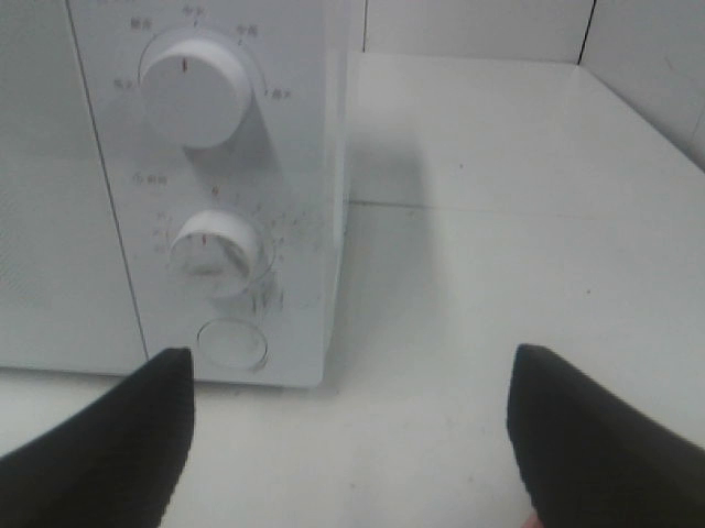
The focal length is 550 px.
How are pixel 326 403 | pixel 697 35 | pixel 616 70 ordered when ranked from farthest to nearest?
pixel 616 70, pixel 697 35, pixel 326 403

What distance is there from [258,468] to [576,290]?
27.6cm

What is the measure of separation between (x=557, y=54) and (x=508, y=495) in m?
0.890

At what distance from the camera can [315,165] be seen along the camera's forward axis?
228 mm

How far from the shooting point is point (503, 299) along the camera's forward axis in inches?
16.06

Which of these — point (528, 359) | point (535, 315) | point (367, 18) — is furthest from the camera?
point (367, 18)

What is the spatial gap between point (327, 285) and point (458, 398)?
0.354ft

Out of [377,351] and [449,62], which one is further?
[449,62]

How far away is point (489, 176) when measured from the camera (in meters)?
0.593

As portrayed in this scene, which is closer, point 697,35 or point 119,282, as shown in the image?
point 119,282

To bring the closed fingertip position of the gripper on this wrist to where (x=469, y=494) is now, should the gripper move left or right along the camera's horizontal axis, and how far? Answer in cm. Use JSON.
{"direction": "right", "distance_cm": 5.7}

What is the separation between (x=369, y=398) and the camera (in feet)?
1.043

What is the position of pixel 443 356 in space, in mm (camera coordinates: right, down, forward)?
(58, 73, 351)

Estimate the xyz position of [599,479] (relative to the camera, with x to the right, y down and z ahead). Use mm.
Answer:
(38, 36, 85)

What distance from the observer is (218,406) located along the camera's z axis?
12.08 inches

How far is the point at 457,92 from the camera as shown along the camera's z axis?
858 mm

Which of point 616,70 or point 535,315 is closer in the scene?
point 535,315

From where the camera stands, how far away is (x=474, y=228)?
498 millimetres

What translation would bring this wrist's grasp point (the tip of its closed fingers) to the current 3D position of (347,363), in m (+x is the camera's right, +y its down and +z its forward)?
(-0.003, 0.044, 0.221)

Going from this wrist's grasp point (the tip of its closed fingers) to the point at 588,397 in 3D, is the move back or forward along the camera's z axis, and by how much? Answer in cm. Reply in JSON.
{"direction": "back", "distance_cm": 2.7}

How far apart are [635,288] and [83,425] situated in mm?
434

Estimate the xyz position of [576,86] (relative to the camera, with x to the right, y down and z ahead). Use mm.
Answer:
(376, -262, 929)

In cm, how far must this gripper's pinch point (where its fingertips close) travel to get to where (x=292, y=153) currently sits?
12.7

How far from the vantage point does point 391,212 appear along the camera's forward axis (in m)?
0.512

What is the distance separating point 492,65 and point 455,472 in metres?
0.883

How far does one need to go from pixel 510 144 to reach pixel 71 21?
56.1cm

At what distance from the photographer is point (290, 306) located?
0.882ft
